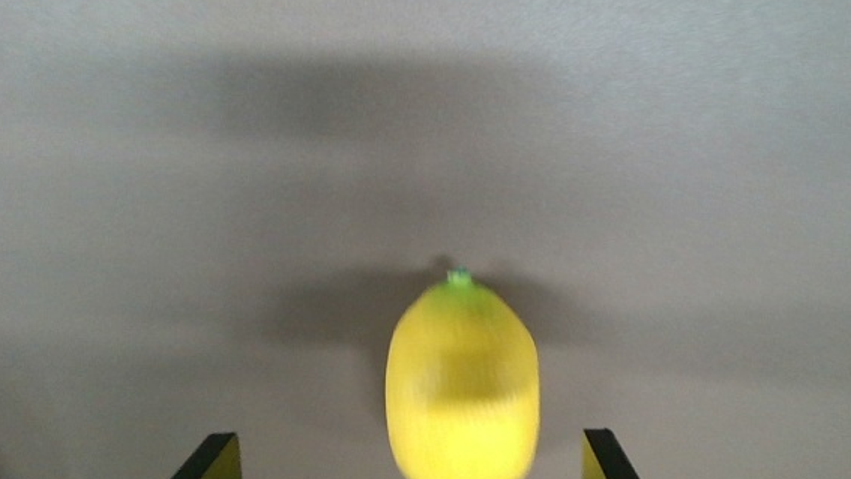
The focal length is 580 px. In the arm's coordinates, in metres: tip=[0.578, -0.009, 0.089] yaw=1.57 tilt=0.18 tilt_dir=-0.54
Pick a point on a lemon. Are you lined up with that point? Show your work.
Lemon: at (463, 388)
Going straight down, the gripper lands at: (428, 369)
Offset right in the image ≈ 0.012 m
Offset up in the image ≈ -0.005 m
Image right, in the arm's axes = (cos(yaw), sin(yaw)) = (cos(1.57), sin(1.57)) = (0.001, 1.000)
Image up, in the arm's axes = (-sin(yaw), cos(yaw)) = (-1.000, 0.001)
Move = offset right × image right + offset up × image up = 0.012 × (0.001, 1.000) + (-0.005) × (-1.000, 0.001) = (0.005, 0.012) m
Target = tip + move = (0.578, -0.009) + (0.005, 0.012) = (0.583, 0.003) m
Distance to move = √(0.005² + 0.012²) = 0.013 m
Lined up (within 0.02 m)? 0.013 < 0.02, so yes
